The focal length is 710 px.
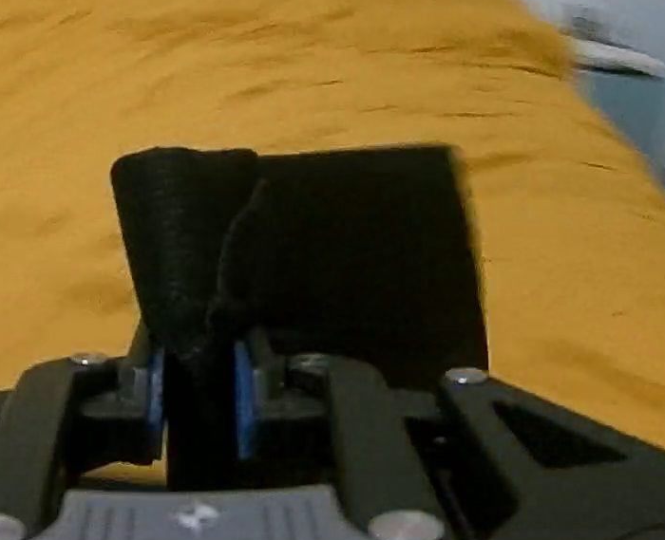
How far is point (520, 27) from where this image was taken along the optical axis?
1184 millimetres

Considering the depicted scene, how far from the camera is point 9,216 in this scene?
0.53m

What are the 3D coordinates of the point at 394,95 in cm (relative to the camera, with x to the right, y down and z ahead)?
(8.4, -22.4, 91.2)

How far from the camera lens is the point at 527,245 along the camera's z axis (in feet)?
1.86

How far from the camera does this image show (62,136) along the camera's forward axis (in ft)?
2.31

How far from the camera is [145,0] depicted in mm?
1203

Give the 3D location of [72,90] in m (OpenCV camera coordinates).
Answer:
(-0.329, -0.226, 0.848)

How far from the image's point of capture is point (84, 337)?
0.40 metres

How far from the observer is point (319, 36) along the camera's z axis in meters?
1.15

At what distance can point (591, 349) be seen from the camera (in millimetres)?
429

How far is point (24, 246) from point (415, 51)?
33.04 inches

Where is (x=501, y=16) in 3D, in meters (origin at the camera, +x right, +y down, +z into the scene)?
(0.320, -0.447, 1.224)

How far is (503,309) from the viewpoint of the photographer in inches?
18.74

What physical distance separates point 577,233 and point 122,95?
0.57 metres
